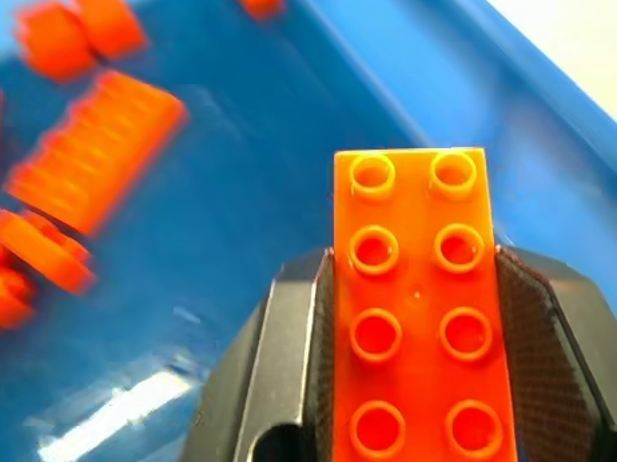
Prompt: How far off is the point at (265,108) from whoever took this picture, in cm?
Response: 21.1 cm.

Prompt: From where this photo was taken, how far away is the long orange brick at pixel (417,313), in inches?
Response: 3.7 in.

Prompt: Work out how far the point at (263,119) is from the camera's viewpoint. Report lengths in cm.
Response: 20.8 cm.

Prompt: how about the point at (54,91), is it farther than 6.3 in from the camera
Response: Yes.

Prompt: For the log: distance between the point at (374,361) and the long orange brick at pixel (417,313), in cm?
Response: 1.2 cm.

